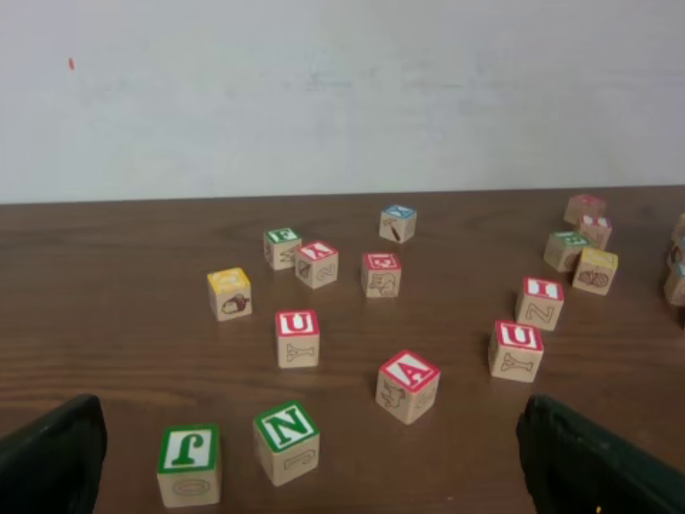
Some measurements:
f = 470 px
How much distance separates the camera from the spot at [548, 186], in centimetres? Tell me briefly. -> It's about 67.9 centimeters away.
Camera distance of the spot at [642, 243], in centimetres? Tell me briefly. -> Its depth is about 54.9 centimeters.
How long would a straight line from the spot at [46, 192] to the spot at [548, 186] be, in centimetres? Tell me briefly. -> Roughly 68.3 centimeters.
